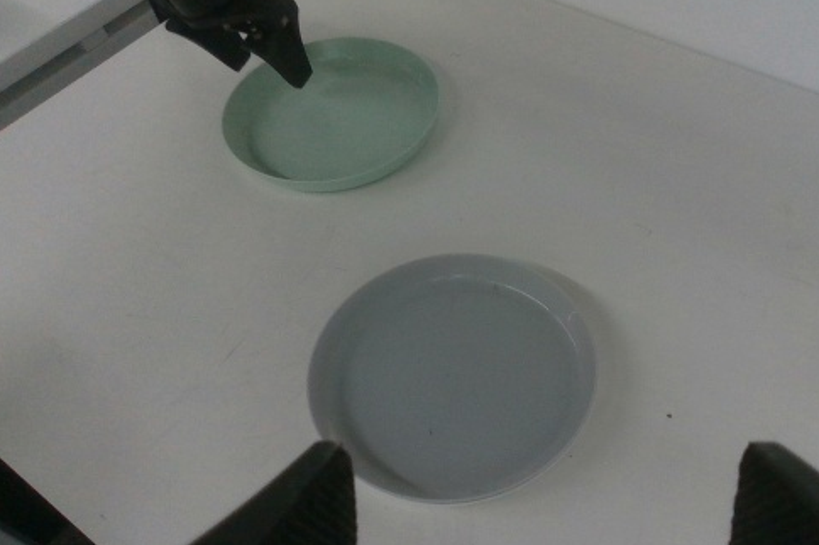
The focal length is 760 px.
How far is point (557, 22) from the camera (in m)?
0.73
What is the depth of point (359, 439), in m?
0.48
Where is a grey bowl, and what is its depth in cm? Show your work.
Position in the image: (454, 374)
Edge pixels: (308, 378), (596, 378)
Size in the image = 596 - 308 = 288 px
True size: about 18.3 cm
Distance = focal length * true size / size in the image = 760 * 18.3 / 288 = 48.3 cm
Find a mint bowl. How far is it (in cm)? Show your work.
Position in the image: (332, 112)
Edge pixels: (224, 115), (437, 115)
Size in the image = 437 - 224 = 213 px
True size: about 18.4 cm
Distance = focal length * true size / size in the image = 760 * 18.4 / 213 = 65.7 cm
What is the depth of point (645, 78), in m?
0.67
